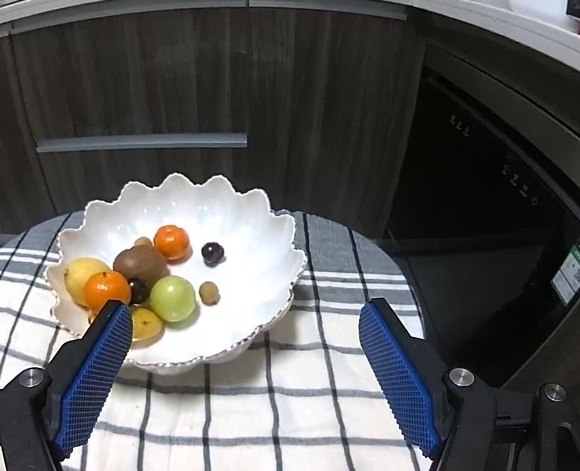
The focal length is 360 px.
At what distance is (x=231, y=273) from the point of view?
1.435 ft

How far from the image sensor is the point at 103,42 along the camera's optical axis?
652 mm

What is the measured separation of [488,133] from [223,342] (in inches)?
20.34

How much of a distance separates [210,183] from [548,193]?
46.7cm

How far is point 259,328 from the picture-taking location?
1.040 ft

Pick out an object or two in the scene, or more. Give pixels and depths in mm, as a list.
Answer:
- oven (502, 201): 505 mm
- dark grape (212, 252): 432 mm
- kiwi (139, 262): 371 mm
- lemon (79, 274): 326 mm
- white scalloped bowl (239, 225): 464 mm
- green fruit (173, 298): 349 mm

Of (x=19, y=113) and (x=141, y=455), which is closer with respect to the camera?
(x=141, y=455)

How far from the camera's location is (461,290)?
0.647m

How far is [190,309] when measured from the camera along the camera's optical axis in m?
0.360

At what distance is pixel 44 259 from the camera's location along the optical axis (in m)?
0.421

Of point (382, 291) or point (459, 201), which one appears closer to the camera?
point (382, 291)

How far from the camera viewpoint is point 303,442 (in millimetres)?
292

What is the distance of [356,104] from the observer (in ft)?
2.705

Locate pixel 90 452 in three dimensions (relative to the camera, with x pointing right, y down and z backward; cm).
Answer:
(-17.3, 20.6, -25.1)

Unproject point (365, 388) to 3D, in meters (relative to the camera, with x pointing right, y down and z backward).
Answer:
(0.080, 0.154, -0.339)

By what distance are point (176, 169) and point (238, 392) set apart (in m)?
0.697

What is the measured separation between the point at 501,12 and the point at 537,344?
474mm

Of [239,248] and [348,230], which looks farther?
[348,230]
